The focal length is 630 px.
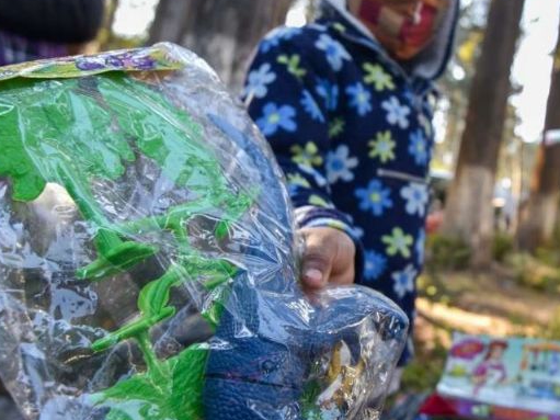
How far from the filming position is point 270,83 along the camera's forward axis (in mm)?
1113

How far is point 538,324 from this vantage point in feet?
15.7

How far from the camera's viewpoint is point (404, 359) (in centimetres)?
147

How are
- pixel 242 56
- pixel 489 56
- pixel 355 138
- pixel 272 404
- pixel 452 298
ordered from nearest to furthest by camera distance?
pixel 272 404 < pixel 355 138 < pixel 242 56 < pixel 452 298 < pixel 489 56

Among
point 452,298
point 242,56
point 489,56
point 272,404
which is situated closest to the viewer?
point 272,404

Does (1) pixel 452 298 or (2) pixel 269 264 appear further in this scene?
(1) pixel 452 298

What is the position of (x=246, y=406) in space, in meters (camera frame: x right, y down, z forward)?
(-0.03, 0.18, 0.59)

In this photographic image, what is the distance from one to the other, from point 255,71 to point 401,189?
390 mm

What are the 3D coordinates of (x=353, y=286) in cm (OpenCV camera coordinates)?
(9, 9, 74)

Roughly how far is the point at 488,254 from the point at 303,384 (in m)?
7.19

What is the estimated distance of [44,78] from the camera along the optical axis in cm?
72

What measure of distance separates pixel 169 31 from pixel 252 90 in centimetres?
178

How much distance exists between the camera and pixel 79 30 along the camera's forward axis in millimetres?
1661

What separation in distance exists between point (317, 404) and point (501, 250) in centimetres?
865

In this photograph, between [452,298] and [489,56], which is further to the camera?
[489,56]

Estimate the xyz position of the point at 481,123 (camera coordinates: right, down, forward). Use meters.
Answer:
(2.35, -1.01, 7.06)

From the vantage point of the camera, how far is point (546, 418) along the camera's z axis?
1.51m

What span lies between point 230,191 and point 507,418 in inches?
47.9

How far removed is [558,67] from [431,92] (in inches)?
342

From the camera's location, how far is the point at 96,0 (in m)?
1.67

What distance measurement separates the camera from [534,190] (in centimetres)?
906

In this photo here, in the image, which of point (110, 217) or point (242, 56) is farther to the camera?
point (242, 56)

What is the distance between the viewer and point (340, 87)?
1.22 metres
